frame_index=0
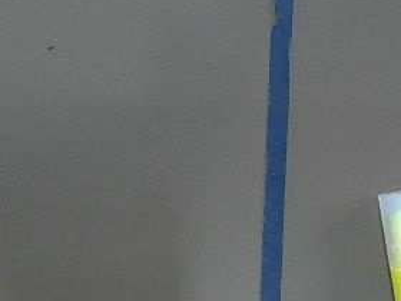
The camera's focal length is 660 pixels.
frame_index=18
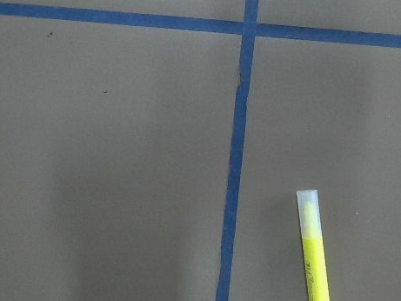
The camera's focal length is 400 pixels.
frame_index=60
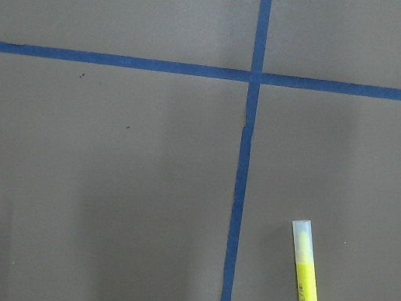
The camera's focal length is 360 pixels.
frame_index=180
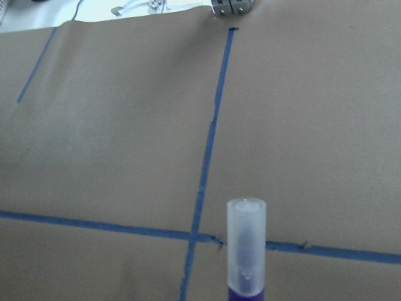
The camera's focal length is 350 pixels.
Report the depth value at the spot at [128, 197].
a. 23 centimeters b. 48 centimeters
b
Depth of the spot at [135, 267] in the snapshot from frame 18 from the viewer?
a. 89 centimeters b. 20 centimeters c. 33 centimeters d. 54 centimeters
c
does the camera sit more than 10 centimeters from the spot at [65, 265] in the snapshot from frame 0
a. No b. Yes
b
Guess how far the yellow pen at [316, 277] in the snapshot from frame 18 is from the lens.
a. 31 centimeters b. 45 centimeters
a
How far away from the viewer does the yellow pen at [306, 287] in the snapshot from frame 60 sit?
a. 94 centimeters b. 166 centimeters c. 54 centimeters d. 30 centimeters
d
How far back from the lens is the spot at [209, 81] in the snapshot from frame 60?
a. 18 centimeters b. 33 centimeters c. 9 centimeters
b
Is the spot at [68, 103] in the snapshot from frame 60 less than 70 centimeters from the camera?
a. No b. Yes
b
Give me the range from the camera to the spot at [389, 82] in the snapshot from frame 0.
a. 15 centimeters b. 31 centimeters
b
